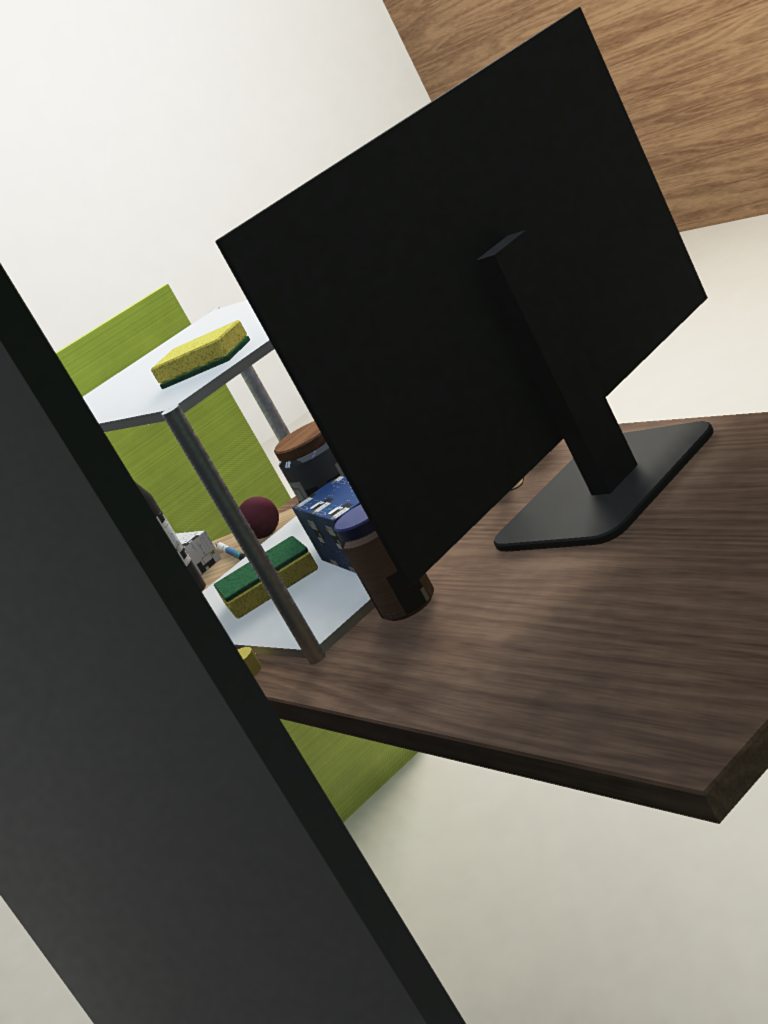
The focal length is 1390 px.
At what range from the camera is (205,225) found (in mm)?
4903

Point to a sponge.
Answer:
(200, 354)

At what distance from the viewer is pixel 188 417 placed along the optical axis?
2225mm

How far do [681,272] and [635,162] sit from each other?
133 mm

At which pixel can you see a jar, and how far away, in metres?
(379, 569), 1.372 metres

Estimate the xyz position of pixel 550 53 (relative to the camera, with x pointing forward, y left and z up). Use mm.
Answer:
(1431, -172, 472)

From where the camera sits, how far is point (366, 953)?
77.7 centimetres

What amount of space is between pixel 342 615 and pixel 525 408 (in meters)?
0.291

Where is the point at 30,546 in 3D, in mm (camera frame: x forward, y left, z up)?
(788, 201, -20)

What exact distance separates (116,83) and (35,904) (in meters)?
3.713

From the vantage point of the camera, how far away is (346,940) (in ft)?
2.591

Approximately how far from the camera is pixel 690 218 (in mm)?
4738

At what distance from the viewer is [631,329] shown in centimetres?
148.2

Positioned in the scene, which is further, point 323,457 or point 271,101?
point 271,101

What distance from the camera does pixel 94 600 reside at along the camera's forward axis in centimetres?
76.1

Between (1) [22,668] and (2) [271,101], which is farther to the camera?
(2) [271,101]

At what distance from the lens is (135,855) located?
3.459 ft

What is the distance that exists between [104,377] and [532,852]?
0.968 meters

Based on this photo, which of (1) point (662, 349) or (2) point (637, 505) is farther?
(1) point (662, 349)
